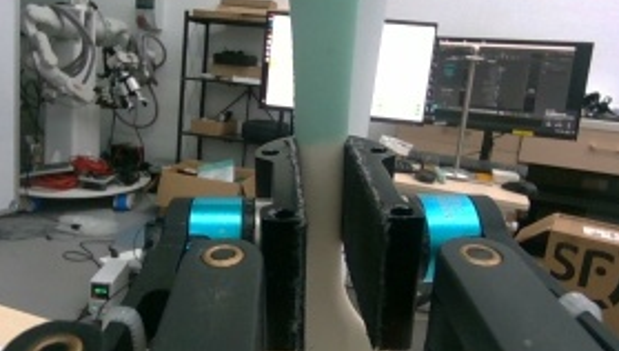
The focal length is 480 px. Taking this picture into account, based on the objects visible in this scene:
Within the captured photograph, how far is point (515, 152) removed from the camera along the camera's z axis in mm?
2350

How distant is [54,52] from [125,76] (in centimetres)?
41.3

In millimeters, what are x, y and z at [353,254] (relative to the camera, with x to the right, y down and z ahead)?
(8, 15, 94)

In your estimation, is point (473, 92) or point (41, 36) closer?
point (473, 92)

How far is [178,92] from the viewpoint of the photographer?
129.78 inches

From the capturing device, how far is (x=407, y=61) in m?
1.689

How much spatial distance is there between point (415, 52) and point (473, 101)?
0.269 metres

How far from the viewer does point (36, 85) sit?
259.4cm

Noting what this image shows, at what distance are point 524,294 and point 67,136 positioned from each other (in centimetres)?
310.6

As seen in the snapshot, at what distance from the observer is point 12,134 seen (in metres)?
2.224

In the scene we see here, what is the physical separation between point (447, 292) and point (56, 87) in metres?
2.859

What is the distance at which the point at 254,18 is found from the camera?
294.3 cm

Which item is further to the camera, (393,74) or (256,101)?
(256,101)

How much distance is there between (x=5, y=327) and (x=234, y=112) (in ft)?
9.446

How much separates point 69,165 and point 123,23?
3.507 feet

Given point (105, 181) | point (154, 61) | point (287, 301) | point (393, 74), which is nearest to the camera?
point (287, 301)

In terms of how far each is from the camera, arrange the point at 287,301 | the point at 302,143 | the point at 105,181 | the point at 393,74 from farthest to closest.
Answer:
the point at 105,181, the point at 393,74, the point at 302,143, the point at 287,301

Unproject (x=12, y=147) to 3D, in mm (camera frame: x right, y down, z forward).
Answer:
(-1455, -136, 2240)

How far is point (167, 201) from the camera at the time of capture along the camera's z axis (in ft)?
8.500

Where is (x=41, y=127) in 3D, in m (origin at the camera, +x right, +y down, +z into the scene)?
(-1.632, -0.290, 2.795)

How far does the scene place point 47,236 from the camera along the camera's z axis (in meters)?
2.306

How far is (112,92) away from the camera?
2762 mm

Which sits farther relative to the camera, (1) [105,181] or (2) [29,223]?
(1) [105,181]
